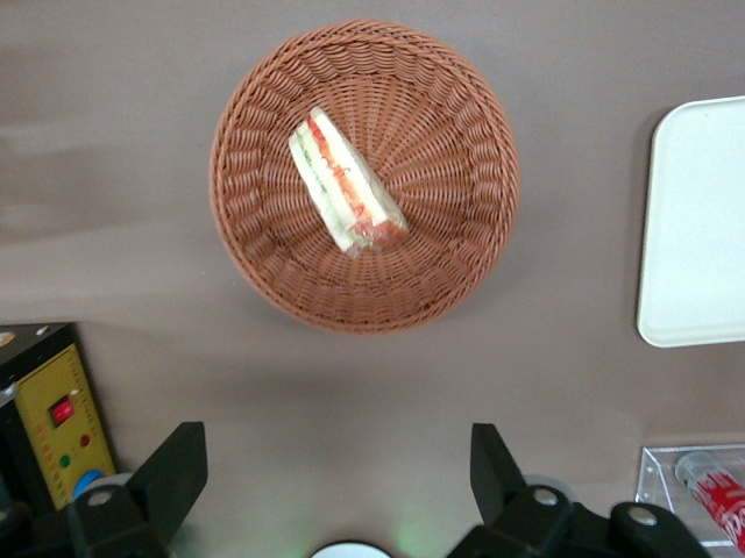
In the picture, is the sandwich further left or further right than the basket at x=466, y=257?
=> left
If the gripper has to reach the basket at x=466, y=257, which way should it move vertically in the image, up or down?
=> up
